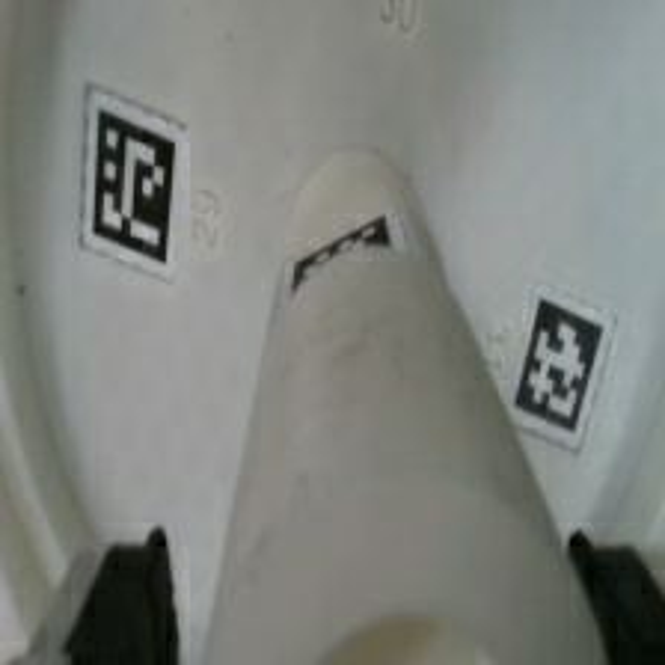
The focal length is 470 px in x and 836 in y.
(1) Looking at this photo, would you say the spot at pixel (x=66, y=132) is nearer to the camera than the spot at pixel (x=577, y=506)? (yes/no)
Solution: Yes.
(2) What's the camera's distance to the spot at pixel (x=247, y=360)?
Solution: 0.137 m.
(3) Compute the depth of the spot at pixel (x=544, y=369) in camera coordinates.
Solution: 0.140 m.
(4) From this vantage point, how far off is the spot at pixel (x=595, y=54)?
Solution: 0.122 m.
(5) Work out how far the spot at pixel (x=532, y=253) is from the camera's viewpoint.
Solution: 0.133 m.
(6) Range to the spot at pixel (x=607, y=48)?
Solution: 0.122 m.
